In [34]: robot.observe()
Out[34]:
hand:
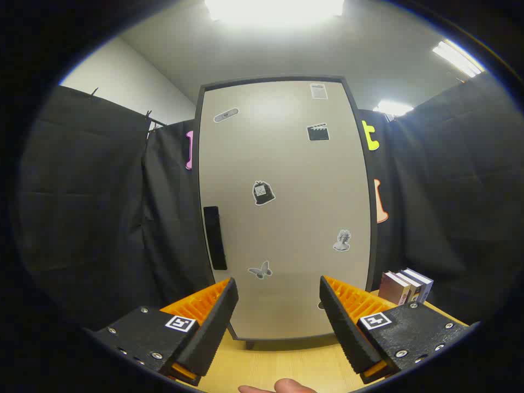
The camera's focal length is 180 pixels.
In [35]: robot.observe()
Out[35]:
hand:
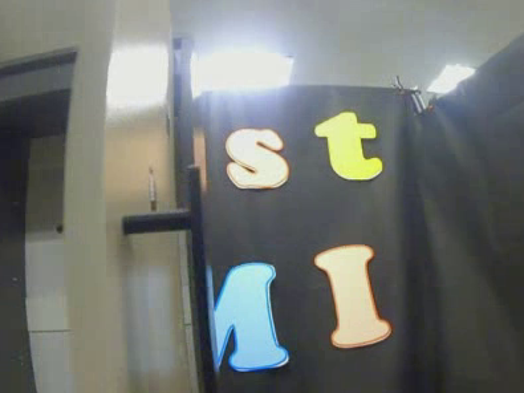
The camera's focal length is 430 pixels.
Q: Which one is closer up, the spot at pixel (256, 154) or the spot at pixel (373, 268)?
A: The spot at pixel (373, 268) is nearer.
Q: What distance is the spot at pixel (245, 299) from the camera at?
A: About 116.5 cm.
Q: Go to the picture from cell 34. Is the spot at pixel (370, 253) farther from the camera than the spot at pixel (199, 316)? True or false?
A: true
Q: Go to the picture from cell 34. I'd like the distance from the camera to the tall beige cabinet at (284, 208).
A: Somewhere near 33.7 cm.
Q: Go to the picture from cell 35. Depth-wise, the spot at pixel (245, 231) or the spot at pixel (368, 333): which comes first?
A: The spot at pixel (368, 333) is the nearer one.
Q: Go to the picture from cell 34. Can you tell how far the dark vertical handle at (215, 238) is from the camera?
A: The camera is 34.3 cm from the dark vertical handle at (215, 238).
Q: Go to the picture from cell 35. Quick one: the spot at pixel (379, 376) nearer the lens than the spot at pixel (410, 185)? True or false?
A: true
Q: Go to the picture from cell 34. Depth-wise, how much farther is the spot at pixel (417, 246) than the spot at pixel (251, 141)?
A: It's 37.3 cm farther away.
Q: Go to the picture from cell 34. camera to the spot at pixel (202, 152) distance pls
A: Approximately 35.7 cm.
